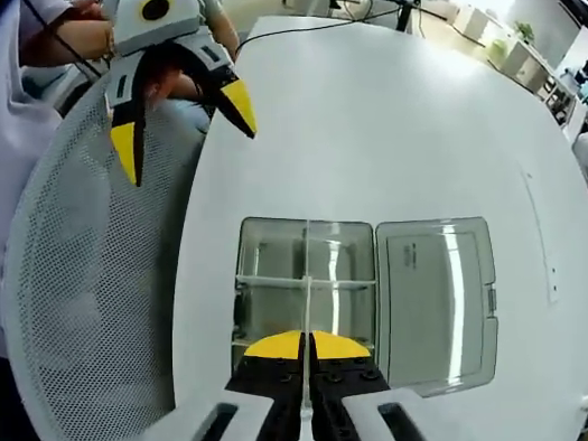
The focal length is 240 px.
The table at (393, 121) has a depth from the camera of 12 in.
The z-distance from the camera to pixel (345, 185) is 11 in.
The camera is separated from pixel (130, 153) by 5 in.
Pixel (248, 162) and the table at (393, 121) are 9 in apart.
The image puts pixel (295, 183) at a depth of 11 in.
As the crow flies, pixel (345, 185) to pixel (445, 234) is 5 in.
